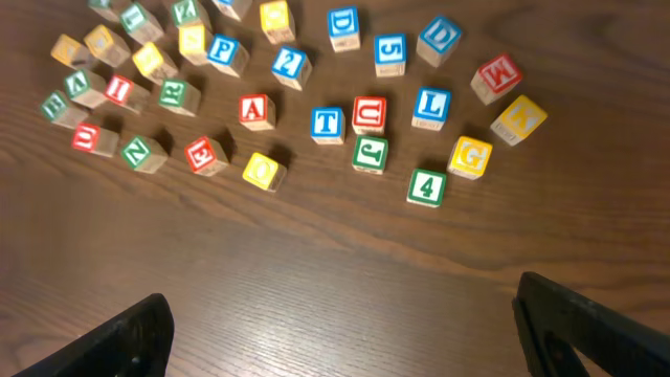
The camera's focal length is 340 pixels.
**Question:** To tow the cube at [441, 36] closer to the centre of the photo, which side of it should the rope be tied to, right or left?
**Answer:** left

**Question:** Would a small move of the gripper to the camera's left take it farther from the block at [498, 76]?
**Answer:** yes

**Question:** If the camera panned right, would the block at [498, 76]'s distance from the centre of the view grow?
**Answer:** no

